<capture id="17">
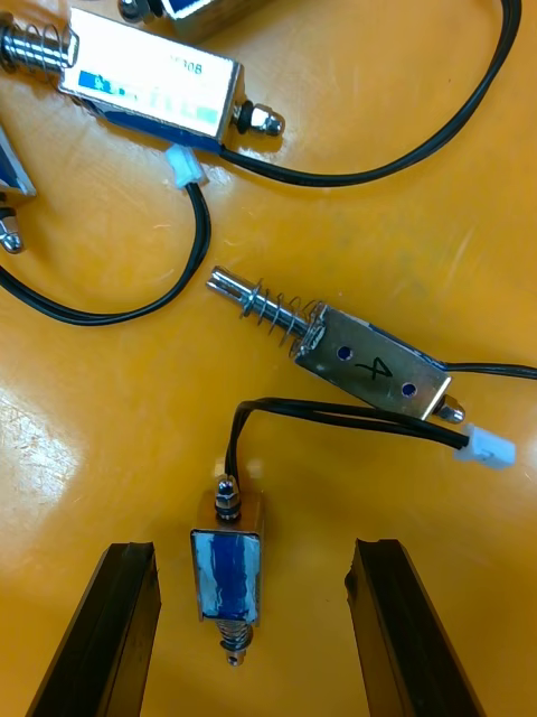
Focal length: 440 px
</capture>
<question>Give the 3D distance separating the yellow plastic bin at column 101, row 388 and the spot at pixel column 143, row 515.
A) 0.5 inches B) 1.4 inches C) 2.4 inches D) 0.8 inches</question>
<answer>B</answer>
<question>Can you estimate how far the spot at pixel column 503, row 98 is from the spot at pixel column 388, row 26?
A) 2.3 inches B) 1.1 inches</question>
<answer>B</answer>
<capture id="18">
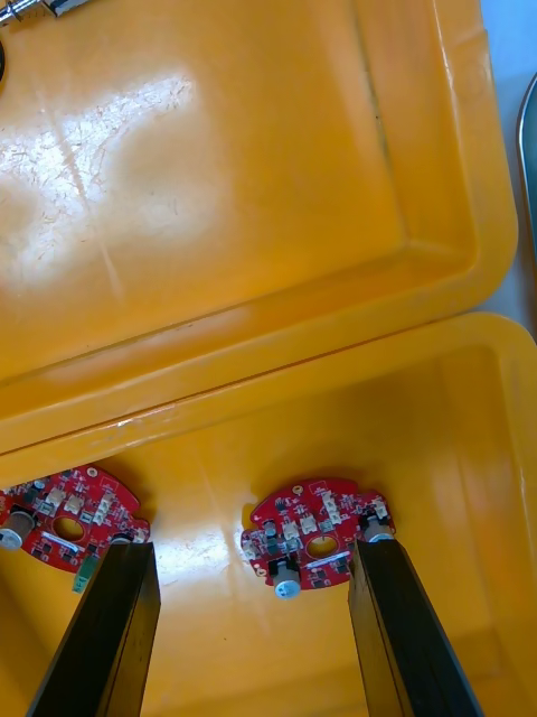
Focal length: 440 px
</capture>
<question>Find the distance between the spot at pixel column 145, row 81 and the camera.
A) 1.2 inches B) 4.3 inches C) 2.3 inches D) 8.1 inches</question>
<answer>D</answer>
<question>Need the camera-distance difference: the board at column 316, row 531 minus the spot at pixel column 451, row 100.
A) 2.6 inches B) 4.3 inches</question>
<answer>B</answer>
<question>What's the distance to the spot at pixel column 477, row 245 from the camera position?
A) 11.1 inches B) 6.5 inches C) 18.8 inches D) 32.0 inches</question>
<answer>B</answer>
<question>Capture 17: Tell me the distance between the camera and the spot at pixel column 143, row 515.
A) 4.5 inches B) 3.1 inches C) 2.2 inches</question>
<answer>A</answer>
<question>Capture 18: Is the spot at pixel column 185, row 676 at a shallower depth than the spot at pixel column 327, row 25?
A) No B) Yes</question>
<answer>A</answer>
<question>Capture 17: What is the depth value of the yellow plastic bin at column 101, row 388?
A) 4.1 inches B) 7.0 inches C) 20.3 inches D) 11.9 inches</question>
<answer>A</answer>
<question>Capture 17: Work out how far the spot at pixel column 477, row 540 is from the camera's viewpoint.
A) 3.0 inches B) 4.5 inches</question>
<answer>B</answer>
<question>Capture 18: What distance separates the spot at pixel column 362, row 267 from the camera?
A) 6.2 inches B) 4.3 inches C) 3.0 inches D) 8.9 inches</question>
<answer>D</answer>
